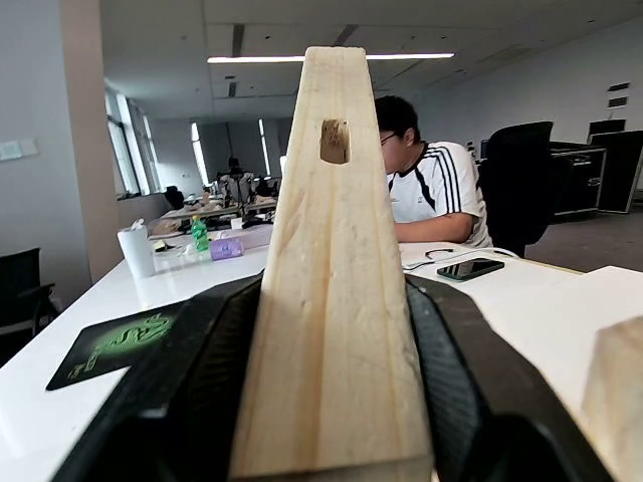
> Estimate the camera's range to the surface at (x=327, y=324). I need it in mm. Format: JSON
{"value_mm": 74}
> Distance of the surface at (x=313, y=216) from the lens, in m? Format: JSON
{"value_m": 0.093}
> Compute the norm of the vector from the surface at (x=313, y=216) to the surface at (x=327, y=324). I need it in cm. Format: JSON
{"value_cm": 3.6}
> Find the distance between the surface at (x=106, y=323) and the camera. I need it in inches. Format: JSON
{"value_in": 25.7}
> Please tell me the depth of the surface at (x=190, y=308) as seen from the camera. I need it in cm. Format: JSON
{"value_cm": 6.6}
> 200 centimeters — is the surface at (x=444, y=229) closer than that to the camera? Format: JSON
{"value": true}
